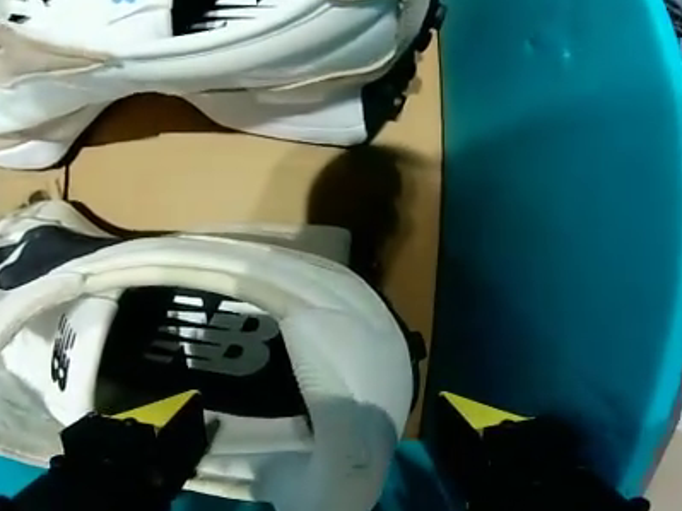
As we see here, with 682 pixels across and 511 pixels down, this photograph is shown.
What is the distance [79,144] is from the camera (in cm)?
15.8

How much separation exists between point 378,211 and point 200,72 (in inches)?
4.25

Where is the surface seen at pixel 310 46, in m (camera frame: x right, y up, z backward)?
(-0.008, 0.056, -0.085)

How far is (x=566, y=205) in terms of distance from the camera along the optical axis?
0.266 ft

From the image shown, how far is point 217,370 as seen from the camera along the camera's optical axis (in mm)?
126

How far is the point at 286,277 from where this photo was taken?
8.8 cm

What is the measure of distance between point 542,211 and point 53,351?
152mm

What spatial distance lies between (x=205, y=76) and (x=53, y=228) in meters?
0.098

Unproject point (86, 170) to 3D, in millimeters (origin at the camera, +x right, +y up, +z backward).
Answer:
(-141, 49, -160)

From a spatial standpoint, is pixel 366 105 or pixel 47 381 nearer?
pixel 47 381

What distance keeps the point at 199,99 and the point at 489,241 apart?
0.447 feet

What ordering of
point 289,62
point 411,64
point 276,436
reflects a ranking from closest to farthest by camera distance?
point 289,62 → point 276,436 → point 411,64

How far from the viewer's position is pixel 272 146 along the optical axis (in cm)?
16.6

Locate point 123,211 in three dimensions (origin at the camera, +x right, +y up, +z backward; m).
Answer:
(-0.113, 0.024, -0.163)

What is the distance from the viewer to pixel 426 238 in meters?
0.175

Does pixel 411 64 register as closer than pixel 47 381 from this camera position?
No

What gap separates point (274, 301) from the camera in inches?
3.24

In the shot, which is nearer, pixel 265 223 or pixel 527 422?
pixel 527 422

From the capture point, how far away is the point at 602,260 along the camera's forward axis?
0.219 feet

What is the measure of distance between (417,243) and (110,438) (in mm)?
152

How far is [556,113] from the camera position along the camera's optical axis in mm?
82

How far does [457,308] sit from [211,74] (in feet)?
0.435

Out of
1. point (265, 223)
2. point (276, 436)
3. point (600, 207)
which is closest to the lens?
point (600, 207)
